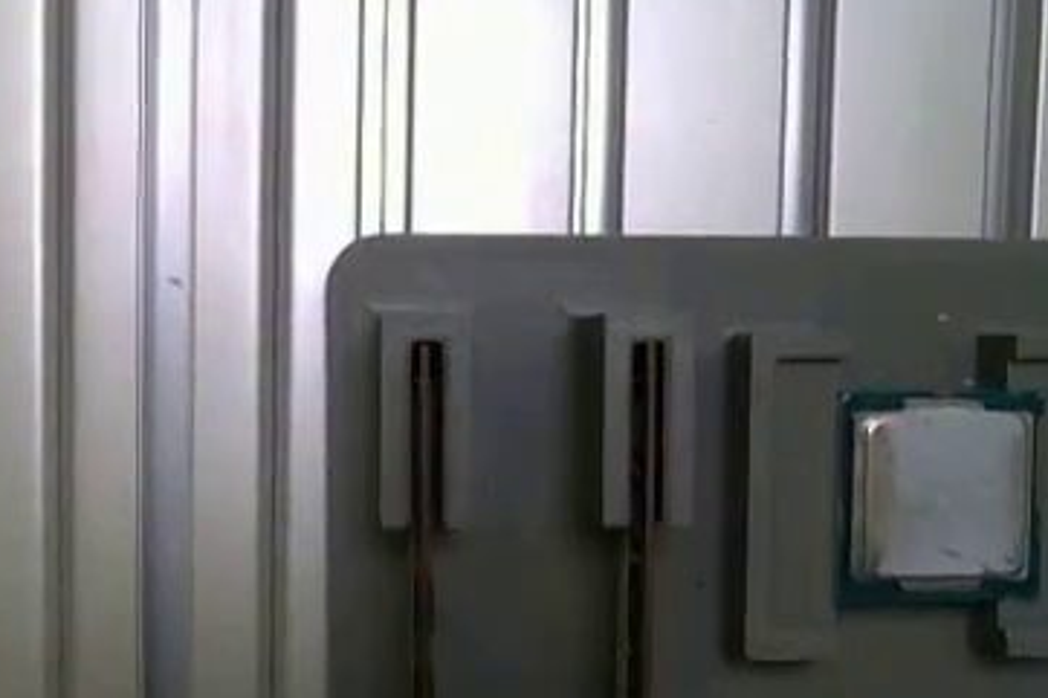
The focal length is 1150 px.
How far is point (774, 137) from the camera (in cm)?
21.0
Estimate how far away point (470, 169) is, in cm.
20.9
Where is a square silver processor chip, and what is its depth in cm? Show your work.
Location: (939, 464)
Endpoints: (943, 401), (943, 586)
Apparent size = 586 - 401 = 185 px
Actual size ~ 3.2 cm
Depth = focal length * actual size / apparent size = 1150 * 3.2 / 185 = 19.9 cm
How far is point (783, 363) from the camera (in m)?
0.197
